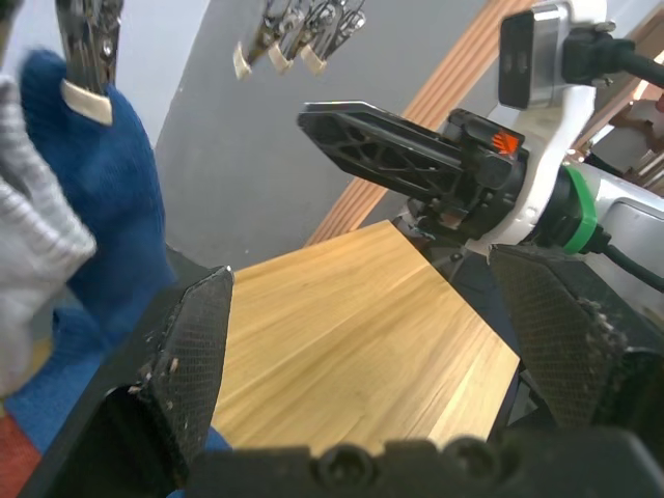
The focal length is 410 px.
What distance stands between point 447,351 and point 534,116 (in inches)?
14.88

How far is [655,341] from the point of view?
6.1 cm

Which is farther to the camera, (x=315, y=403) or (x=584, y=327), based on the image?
(x=315, y=403)

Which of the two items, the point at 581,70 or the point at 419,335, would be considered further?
the point at 419,335

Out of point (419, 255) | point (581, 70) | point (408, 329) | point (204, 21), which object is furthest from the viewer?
point (204, 21)

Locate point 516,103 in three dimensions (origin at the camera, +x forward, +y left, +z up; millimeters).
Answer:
(184, -84, 65)

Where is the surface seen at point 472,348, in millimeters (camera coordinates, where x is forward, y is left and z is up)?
(544, -188, -137)

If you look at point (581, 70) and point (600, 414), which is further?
point (581, 70)

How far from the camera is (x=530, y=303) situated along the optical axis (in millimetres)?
87

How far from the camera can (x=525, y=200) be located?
0.177m

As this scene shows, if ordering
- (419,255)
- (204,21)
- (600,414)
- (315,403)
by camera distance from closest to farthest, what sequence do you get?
(600,414) < (315,403) < (419,255) < (204,21)

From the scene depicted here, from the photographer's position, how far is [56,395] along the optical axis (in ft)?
0.753

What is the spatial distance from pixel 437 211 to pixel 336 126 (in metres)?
0.059

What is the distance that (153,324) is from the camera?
0.071 m

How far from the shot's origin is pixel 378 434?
360 millimetres

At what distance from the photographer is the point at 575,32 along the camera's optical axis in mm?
155

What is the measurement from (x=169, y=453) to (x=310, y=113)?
5.23 inches

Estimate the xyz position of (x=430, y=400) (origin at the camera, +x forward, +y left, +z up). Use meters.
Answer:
(0.424, -0.102, -0.163)

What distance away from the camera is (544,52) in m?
0.160

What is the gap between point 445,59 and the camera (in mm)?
479

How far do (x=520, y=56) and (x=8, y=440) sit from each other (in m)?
0.311
